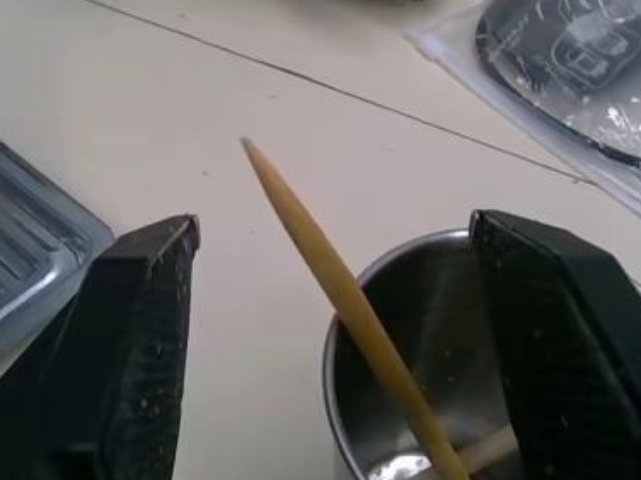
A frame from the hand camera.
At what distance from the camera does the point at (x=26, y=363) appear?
0.066 m

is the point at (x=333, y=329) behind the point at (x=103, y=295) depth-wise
yes

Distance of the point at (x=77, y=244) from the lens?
0.221 m

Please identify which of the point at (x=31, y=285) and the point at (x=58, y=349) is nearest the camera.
the point at (x=58, y=349)

